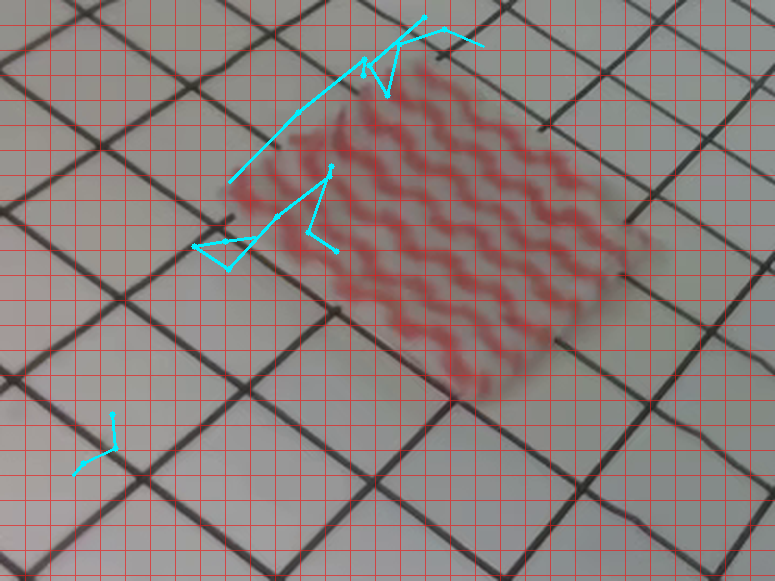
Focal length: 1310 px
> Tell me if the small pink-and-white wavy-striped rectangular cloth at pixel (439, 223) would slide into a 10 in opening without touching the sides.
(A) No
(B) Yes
B
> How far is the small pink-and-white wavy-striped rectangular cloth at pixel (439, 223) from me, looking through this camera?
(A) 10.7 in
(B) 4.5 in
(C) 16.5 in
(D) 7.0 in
C
